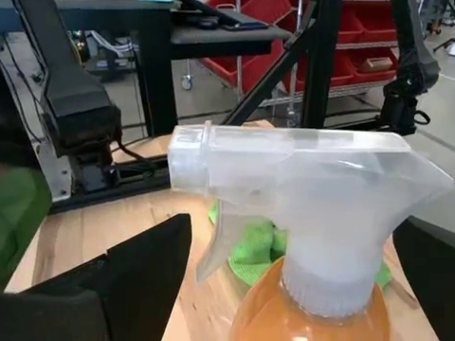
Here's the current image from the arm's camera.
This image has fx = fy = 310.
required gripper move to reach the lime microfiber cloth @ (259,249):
left 2 cm, down 14 cm, forward 19 cm
